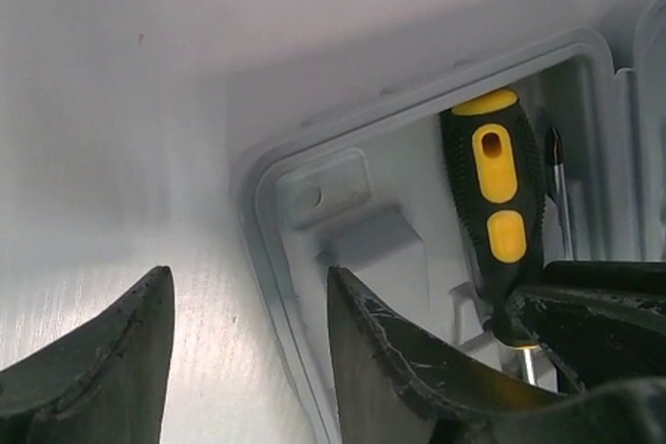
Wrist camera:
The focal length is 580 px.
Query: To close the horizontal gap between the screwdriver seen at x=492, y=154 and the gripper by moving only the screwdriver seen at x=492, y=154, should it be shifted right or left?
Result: Left
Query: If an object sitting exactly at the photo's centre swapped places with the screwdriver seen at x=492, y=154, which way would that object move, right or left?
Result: Right
